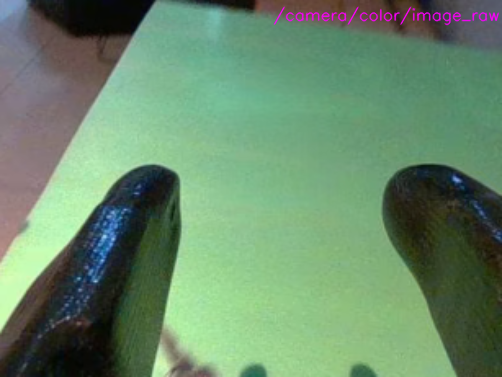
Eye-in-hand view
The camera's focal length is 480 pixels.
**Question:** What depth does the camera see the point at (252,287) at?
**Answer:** About 30.2 centimetres.

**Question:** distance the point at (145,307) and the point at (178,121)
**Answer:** roughly 34.3 centimetres

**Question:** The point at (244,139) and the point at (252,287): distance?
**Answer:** I'd say 14.1 centimetres.

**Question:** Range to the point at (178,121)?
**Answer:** It's about 40.8 centimetres away.

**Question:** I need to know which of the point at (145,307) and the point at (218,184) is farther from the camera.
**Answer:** The point at (218,184) is more distant.

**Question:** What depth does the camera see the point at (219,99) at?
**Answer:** I'd estimate 43.8 centimetres.

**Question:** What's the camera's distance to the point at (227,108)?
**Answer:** Estimated at 42.9 centimetres.

